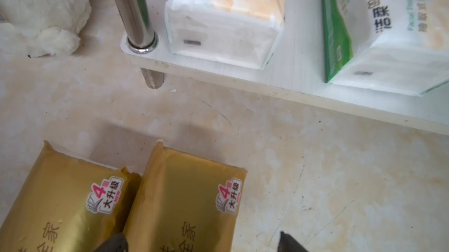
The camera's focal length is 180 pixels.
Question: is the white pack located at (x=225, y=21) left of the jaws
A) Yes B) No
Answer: B

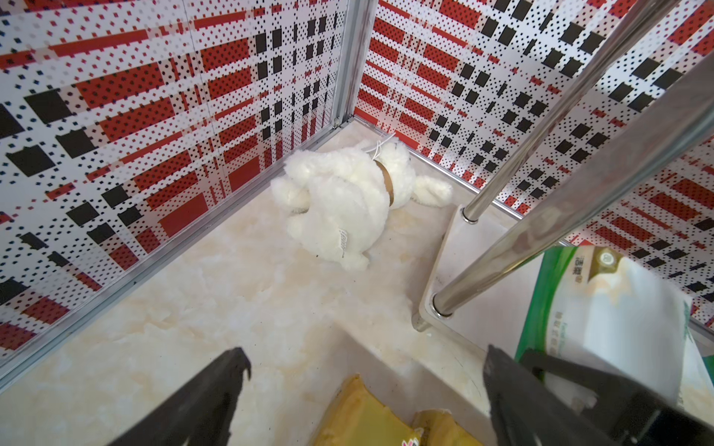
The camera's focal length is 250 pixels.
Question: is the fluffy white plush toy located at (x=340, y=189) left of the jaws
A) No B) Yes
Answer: B

